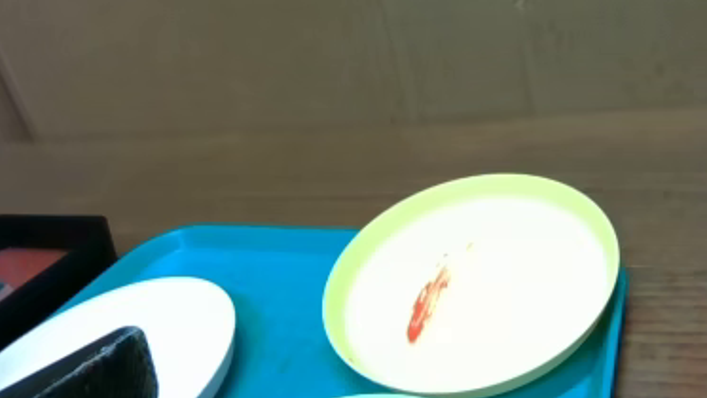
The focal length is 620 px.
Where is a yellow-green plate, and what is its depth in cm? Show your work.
Pixel: (471, 287)
Edge pixels: (328, 336), (615, 240)
Size in the image = sqrt((615 - 328)**2 + (336 - 240)**2) = 303 px
True size ~ 18.2 cm
Distance from the camera = focal length * true size / size in the image = 620 * 18.2 / 303 = 37.2 cm
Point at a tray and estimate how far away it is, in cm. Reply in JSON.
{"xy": [268, 262], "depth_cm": 49.2}
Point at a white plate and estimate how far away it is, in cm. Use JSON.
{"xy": [179, 307], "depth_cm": 43.6}
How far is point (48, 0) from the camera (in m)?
0.852
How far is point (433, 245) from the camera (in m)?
0.437
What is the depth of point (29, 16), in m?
0.878
